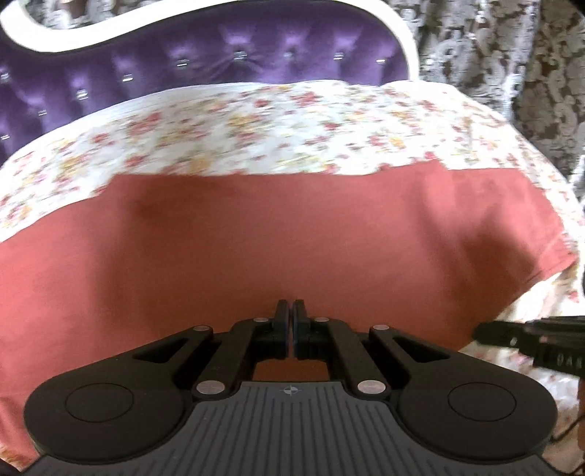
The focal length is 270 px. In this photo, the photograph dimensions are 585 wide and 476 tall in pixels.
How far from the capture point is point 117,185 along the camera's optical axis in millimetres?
213

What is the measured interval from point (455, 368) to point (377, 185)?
0.214m

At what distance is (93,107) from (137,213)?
345 mm

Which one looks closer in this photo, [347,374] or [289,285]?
[347,374]

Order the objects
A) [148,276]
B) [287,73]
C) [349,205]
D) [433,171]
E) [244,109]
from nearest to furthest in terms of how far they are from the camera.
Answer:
[148,276], [349,205], [433,171], [244,109], [287,73]

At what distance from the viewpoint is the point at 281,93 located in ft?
1.249

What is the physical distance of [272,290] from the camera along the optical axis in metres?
0.184

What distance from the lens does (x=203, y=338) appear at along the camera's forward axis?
86 mm

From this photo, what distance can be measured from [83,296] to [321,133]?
30.3 centimetres

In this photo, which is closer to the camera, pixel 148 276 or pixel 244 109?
pixel 148 276

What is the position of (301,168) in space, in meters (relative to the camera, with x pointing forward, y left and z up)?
(0.269, -0.011, 0.077)

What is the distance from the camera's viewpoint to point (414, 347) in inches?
3.20

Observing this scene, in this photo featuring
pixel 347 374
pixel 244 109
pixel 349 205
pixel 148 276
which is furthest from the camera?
pixel 244 109

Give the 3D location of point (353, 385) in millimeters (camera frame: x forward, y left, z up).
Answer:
(61, -16, -35)

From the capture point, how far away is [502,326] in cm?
14.8

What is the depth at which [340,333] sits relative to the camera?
9.1 centimetres

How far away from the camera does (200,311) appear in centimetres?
16.9

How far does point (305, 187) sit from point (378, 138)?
0.518 feet

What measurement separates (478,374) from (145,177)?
262 mm

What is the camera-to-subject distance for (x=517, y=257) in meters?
0.217

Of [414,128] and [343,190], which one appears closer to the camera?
[343,190]

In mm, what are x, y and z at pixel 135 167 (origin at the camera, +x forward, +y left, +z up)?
(257, 170, 85)

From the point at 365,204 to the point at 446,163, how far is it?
6.71 inches
